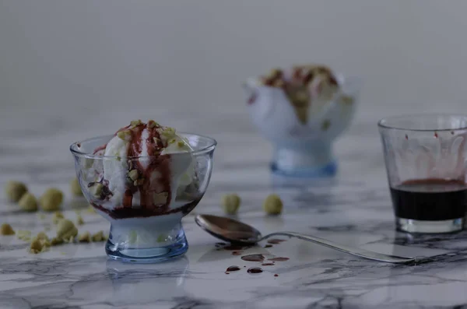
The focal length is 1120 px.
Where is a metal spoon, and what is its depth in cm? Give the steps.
Pixel: (255, 237)
Edges: (196, 222), (414, 260)
Apparent size = sqrt((414 - 196)**2 + (260 - 222)**2) = 221 px
Physical size ~ 15.3 cm
Distance from the camera = focal length * physical size / apparent size = 1120 * 15.3 / 221 = 77.5 cm
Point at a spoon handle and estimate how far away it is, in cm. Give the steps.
Pixel: (344, 247)
Edges: (263, 237), (414, 260)
Apparent size = sqrt((414 - 263)**2 + (260 - 237)**2) = 153 px
Physical size ~ 9.8 cm
Distance from the camera = focal length * physical size / apparent size = 1120 * 9.8 / 153 = 71.7 cm
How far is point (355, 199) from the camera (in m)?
0.89
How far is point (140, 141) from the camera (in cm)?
73.0
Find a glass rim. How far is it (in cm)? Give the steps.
Pixel: (183, 134)
Edges: (71, 149), (215, 145)
Apparent size = sqrt((215 - 71)**2 + (149 - 145)**2) = 144 px
Physical size ~ 9.6 cm
Distance from the camera = focal length * physical size / apparent size = 1120 * 9.6 / 144 = 74.7 cm
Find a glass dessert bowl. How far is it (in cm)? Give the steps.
Pixel: (145, 186)
Edges: (143, 261), (145, 124)
Apparent size = sqrt((145 - 143)**2 + (261 - 124)**2) = 137 px
Physical size ~ 8.9 cm
Distance from the camera = focal length * physical size / apparent size = 1120 * 8.9 / 137 = 72.8 cm
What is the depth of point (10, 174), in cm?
100.0
